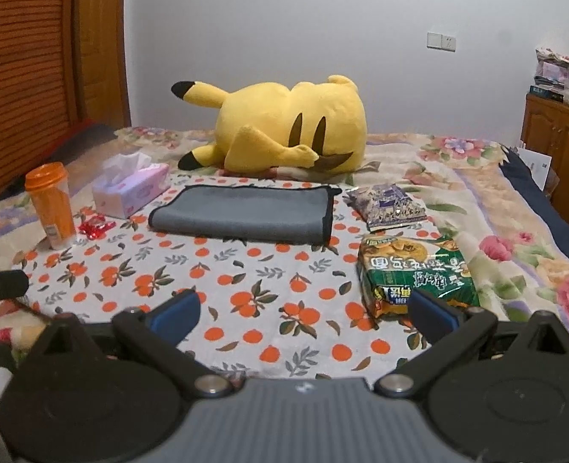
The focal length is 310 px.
What is the distance between the camera and the point at column 198, row 254?
1. 35 inches
2. 18 inches
2.
What's the camera's distance to the point at column 65, row 367 in inches? Roughly is fine.
2 inches
which is nearer, the point at column 147, row 361 or the point at column 504, row 104
1. the point at column 147, row 361
2. the point at column 504, row 104
1.
Could you figure out which of the point at column 562, row 230 and the point at column 567, row 157 is farther away?
1. the point at column 562, row 230
2. the point at column 567, row 157
2.
Does the point at column 364, row 458 fall at a range of less than 3 inches from the camera?
1. Yes
2. No
1.
